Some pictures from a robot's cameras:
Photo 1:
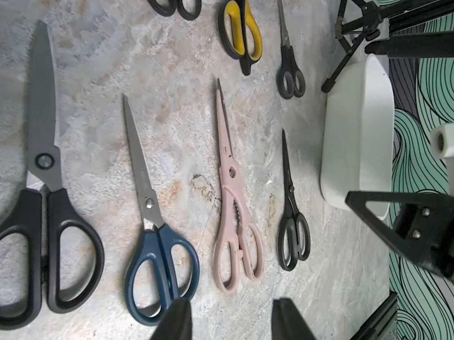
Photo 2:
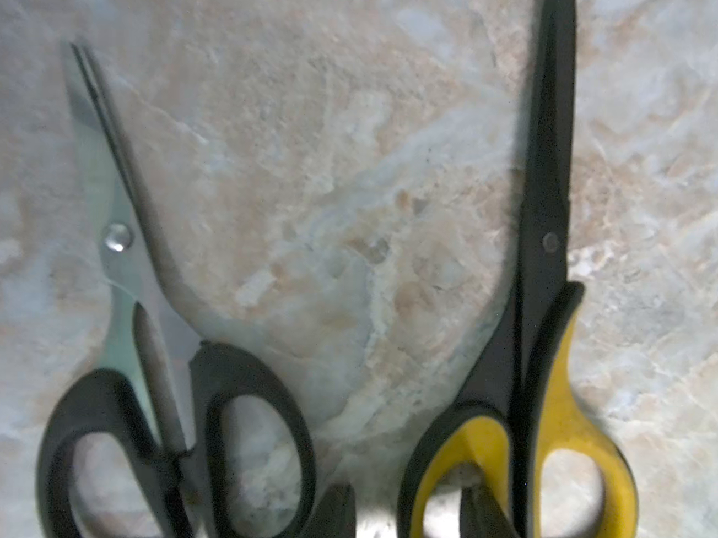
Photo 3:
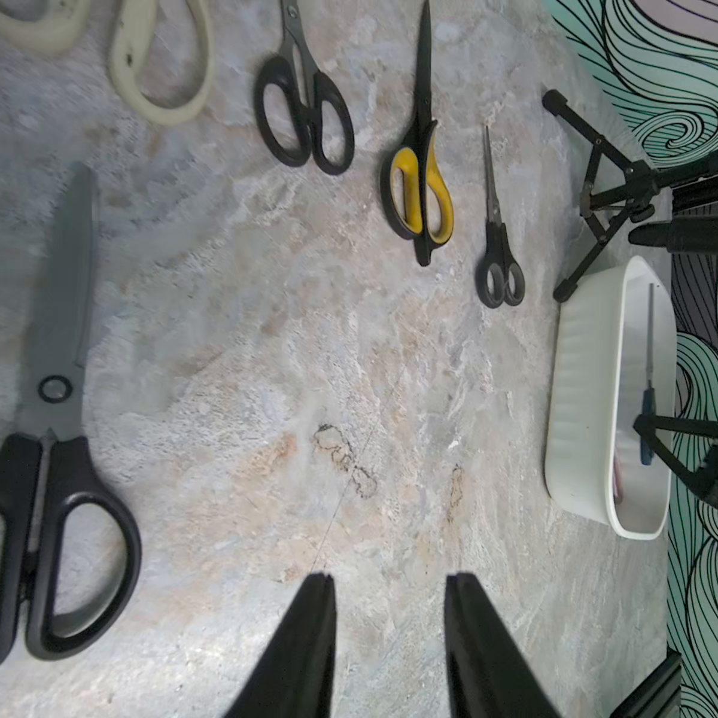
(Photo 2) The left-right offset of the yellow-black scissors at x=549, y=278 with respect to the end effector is 3.7 cm to the right.
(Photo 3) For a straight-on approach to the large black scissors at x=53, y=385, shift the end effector 12.2 cm to the left and 1.6 cm up.
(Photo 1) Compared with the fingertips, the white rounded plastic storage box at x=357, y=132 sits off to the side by 18.2 cm to the right.
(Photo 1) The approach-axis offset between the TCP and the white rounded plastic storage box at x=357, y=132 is 29.0 cm.
